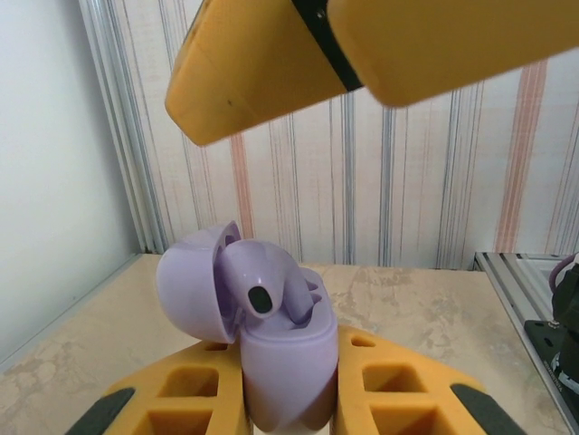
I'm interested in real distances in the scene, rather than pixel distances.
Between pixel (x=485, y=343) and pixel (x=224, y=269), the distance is 20.7 in.
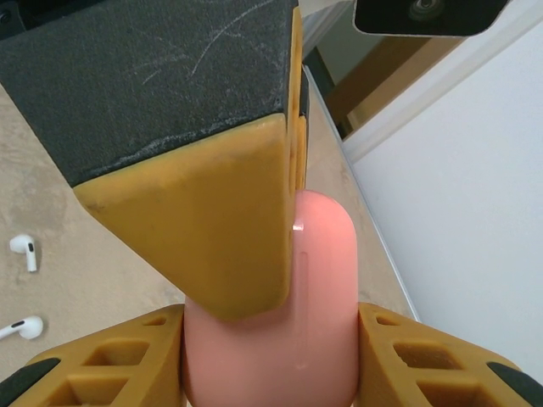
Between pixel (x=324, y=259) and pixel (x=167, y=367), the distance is 1.7 in.
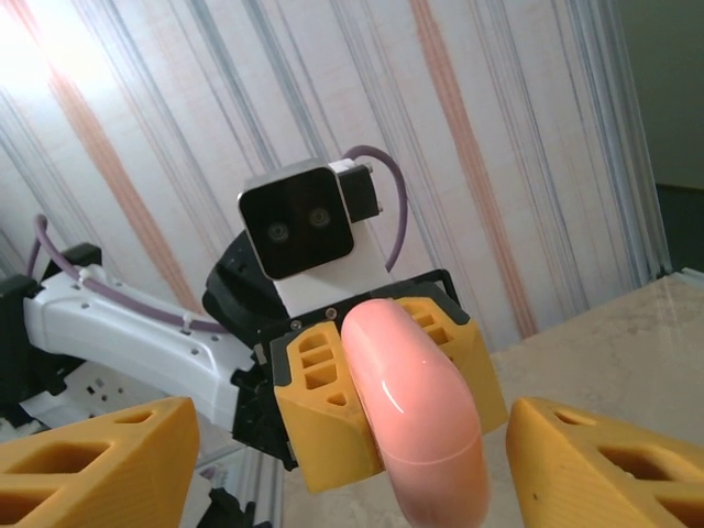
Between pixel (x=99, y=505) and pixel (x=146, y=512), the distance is 0.6 in.
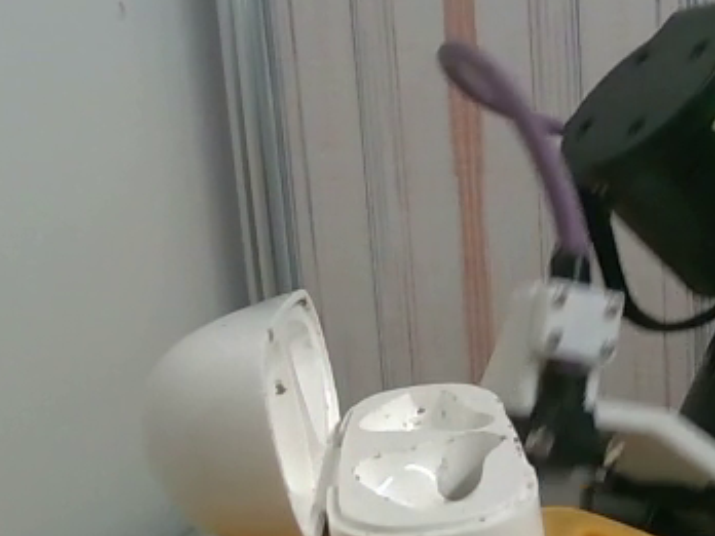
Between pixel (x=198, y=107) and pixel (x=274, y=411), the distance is 35.6 in.
